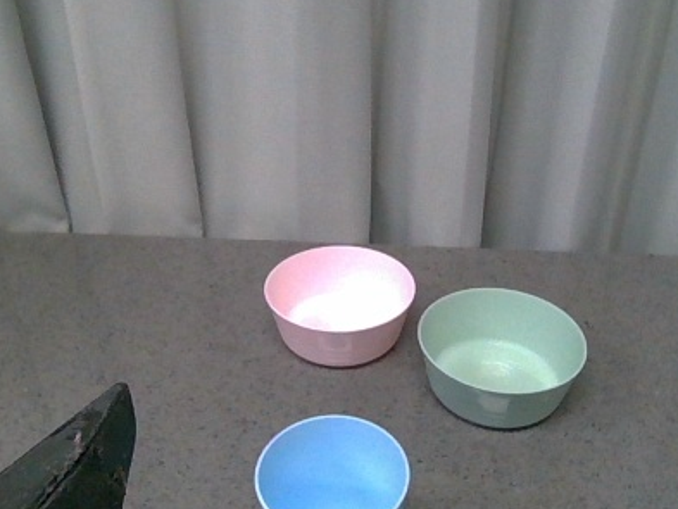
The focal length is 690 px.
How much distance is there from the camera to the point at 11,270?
2.154 ft

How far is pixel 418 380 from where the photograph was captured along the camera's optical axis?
520mm

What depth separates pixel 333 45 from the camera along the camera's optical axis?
589 mm

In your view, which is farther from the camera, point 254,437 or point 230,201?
point 230,201

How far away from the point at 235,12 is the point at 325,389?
331mm

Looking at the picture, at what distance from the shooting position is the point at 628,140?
0.67 m

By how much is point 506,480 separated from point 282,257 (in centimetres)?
32.0

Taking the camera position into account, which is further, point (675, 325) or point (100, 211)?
point (100, 211)

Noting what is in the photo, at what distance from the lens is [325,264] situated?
605 mm

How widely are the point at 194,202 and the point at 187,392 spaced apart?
9.79 inches

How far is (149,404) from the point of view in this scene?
502 mm

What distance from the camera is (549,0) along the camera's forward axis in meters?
0.60

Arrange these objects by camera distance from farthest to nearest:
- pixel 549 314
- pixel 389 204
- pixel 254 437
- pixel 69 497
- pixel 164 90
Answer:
pixel 389 204
pixel 164 90
pixel 549 314
pixel 254 437
pixel 69 497

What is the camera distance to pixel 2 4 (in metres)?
0.59

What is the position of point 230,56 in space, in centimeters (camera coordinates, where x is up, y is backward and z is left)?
(17.9, -61.8, 9.8)

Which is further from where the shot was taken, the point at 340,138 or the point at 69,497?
the point at 340,138

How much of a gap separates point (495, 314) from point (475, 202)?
0.17 metres

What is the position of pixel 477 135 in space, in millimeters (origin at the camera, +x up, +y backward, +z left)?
(110, -633, -128)

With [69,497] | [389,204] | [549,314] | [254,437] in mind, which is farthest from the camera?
[389,204]

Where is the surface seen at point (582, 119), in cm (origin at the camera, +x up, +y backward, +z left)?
(12.4, -62.8, -22.4)

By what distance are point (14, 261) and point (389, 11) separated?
429mm

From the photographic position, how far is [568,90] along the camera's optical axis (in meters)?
0.62

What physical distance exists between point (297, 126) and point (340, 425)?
33.7cm
